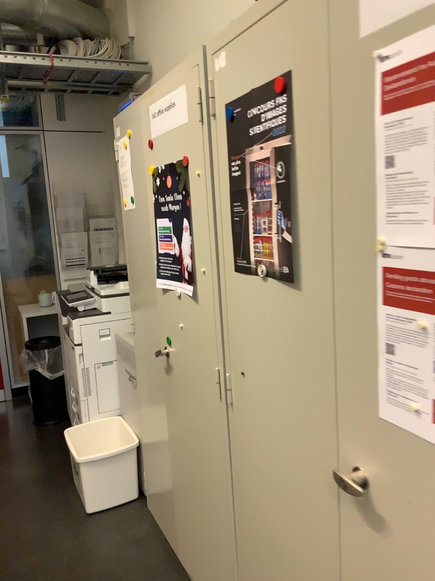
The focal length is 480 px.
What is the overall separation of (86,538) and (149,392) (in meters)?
0.79

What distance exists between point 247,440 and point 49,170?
329 cm

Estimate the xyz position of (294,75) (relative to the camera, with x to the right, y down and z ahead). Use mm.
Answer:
(149, -400, 922)

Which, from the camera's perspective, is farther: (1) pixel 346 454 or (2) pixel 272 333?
(2) pixel 272 333

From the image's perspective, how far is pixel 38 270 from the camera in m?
4.15

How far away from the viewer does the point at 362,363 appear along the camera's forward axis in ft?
2.77

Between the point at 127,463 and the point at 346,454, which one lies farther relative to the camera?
the point at 127,463

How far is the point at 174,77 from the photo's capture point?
1443 mm

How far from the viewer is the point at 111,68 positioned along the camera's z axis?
9.71 ft

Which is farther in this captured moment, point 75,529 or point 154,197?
point 75,529

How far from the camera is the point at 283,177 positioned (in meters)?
1.02

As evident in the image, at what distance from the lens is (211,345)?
4.75 ft

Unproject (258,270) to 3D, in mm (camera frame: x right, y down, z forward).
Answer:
(98, -33, 1130)

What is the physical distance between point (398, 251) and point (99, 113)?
3.93m

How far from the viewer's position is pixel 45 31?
3.10 m

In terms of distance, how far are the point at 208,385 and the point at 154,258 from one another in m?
0.53

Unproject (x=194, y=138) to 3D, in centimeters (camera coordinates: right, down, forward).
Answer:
(-6, -41, 137)

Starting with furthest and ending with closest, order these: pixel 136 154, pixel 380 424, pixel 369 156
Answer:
pixel 136 154 → pixel 380 424 → pixel 369 156

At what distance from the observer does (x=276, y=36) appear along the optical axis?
974 millimetres

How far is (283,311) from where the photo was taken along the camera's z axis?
1.07m

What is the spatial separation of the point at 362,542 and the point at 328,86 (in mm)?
842

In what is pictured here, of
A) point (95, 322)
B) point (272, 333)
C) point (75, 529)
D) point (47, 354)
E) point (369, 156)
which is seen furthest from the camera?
point (47, 354)

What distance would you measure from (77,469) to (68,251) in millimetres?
2131
